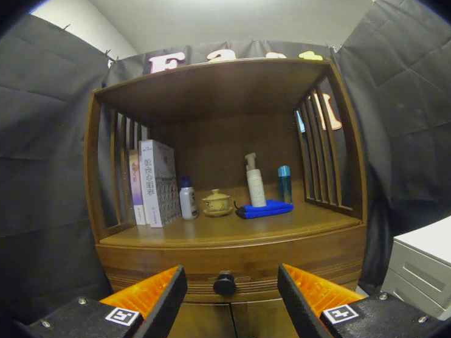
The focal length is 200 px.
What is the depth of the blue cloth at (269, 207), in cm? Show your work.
Actual size ≈ 14.3 cm
Edge pixels: (236, 213), (290, 204)
Size in the image = √((290 - 236)² + (213 - 204)²) = 55 px
Depth = focal length · actual size / size in the image = 200 · 14.3 / 55 = 52.0 cm
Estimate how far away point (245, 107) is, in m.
0.585
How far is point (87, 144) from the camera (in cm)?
32.6
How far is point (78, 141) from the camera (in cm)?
80.3
